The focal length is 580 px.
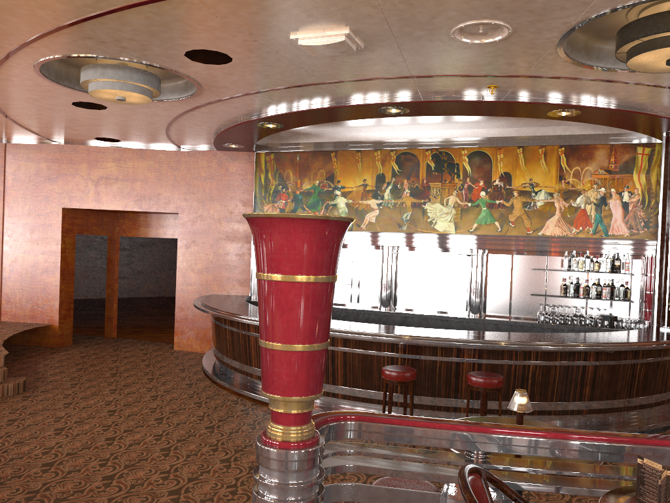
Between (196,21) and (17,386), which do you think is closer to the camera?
(196,21)

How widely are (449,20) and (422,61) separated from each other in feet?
3.01

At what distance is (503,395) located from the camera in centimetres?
614

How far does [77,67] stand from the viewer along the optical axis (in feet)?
21.1

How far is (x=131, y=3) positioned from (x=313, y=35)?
1.35 m

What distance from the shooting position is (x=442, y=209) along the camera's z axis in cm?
901

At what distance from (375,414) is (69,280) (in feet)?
31.0

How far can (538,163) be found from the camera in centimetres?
852

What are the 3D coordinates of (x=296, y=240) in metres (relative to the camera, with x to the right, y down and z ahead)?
(-0.12, -0.06, 1.85)

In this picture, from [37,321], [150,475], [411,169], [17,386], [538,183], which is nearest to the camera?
[150,475]

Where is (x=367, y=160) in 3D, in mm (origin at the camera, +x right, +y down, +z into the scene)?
(527, -1615, 9434)

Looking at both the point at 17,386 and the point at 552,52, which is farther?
the point at 17,386

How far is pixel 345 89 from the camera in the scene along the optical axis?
6128mm

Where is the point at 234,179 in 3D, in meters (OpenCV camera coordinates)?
(-1.75, -1.39, 10.10)

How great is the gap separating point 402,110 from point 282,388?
5.30 m

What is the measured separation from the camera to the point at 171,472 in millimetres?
4846

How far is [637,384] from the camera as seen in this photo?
6.54m

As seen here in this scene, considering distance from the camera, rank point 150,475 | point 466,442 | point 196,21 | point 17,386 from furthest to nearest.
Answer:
point 17,386, point 150,475, point 196,21, point 466,442

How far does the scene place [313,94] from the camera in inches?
251

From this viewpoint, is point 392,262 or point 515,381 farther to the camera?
point 392,262

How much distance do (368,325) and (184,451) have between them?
2.44 metres

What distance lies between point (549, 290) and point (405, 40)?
528 centimetres

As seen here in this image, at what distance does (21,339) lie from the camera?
1028 cm
